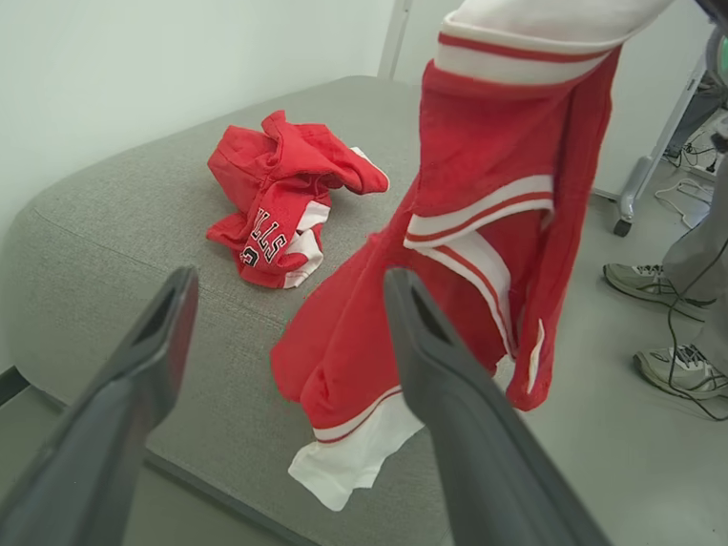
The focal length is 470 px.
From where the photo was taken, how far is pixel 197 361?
0.40 metres

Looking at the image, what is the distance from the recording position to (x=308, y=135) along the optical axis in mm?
460

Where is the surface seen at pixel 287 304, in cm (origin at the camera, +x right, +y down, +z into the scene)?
(-6.7, 2.8, 40.2)

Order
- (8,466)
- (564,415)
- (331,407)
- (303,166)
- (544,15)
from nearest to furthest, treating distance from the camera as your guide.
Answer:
1. (544,15)
2. (331,407)
3. (303,166)
4. (8,466)
5. (564,415)

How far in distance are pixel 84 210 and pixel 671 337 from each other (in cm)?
126.8

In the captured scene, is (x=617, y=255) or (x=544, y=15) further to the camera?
(x=617, y=255)

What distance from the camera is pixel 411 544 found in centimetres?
43.1

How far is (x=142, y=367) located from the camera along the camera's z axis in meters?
0.08

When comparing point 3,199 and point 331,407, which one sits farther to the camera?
point 3,199

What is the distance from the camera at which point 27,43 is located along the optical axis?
0.43 m

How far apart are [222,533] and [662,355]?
92.8 cm

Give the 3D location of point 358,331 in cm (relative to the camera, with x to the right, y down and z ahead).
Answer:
(-0.3, 3.2, 25.1)

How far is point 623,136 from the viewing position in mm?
1695

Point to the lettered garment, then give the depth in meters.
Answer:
[275, 199], 0.392 meters

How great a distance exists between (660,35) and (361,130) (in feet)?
4.22

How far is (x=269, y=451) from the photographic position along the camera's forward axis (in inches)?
16.51

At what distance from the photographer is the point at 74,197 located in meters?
0.45

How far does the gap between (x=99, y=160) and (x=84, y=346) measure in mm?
291
